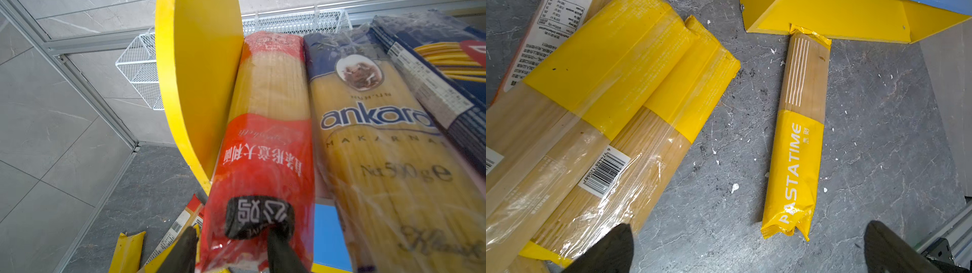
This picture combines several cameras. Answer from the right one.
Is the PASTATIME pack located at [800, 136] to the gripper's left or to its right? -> right
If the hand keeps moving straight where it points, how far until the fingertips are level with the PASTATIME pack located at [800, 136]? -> 222mm
